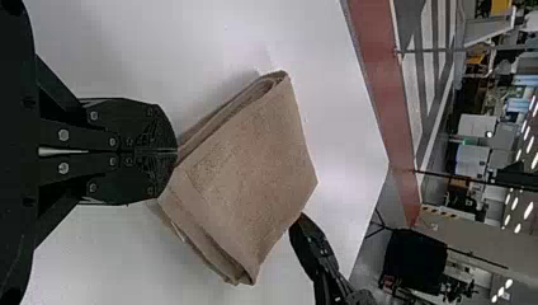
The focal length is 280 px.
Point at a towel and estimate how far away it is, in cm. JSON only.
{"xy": [234, 197], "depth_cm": 29.3}
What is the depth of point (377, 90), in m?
3.00
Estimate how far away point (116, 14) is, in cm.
20.9
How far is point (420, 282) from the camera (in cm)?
379.1
